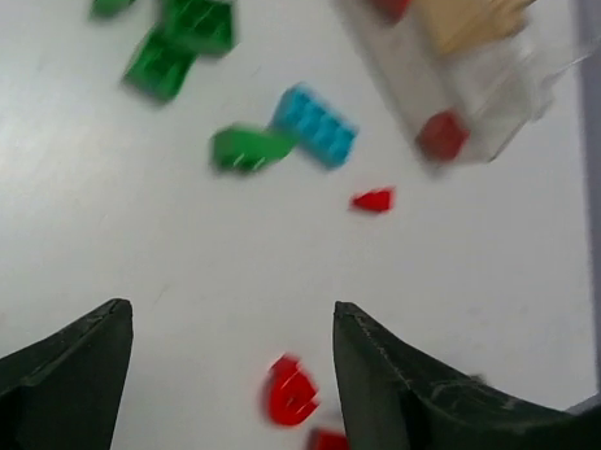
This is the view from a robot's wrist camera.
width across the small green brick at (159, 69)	3.2 centimeters
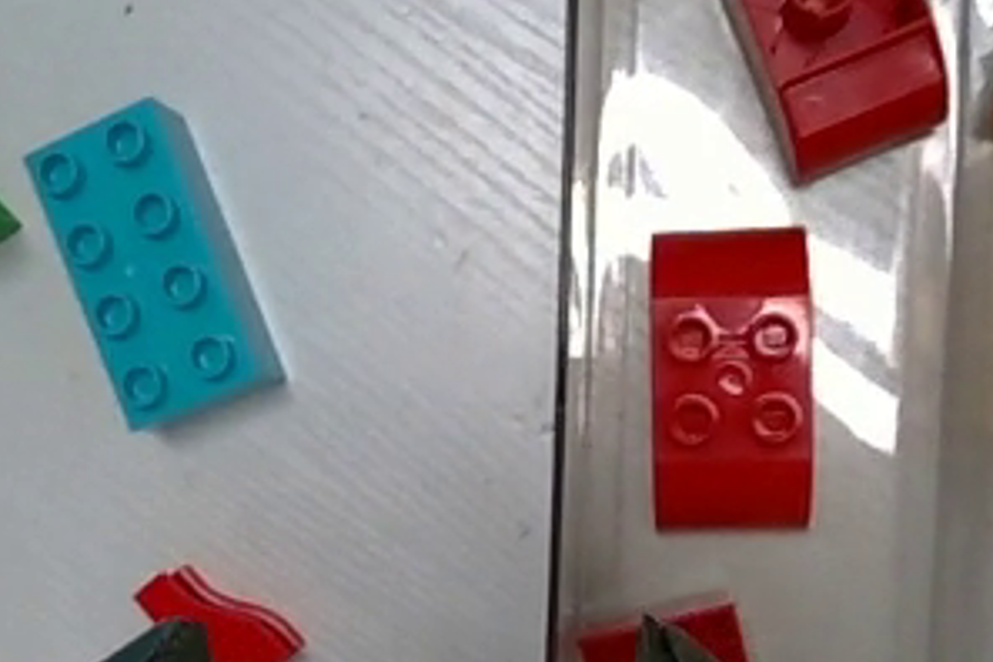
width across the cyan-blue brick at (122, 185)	3.4 centimeters
